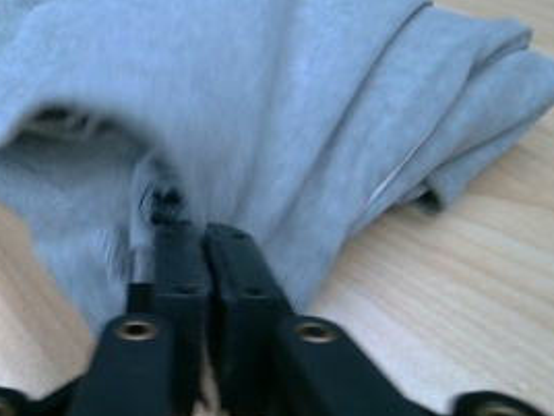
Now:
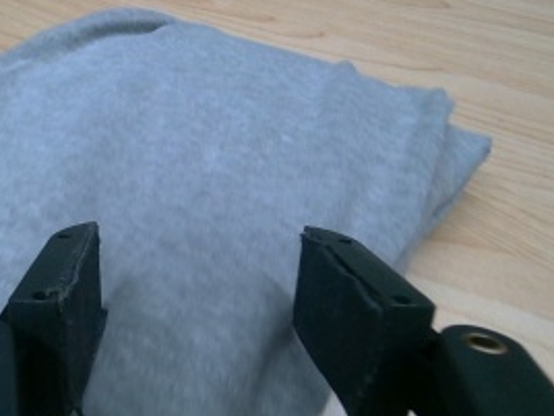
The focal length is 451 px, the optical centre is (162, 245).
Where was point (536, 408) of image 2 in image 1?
on the gripper
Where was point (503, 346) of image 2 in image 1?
on the gripper
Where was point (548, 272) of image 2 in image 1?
out of view
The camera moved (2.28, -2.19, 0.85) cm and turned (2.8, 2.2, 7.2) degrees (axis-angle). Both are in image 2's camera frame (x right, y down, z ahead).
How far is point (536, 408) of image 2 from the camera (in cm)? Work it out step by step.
Match in image 1: it moves with the camera, so can't triangulate
Estimated depth ≈ 5.5 cm
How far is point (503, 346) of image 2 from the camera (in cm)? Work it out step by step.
Match in image 1: it moves with the camera, so can't triangulate
Estimated depth ≈ 6.6 cm
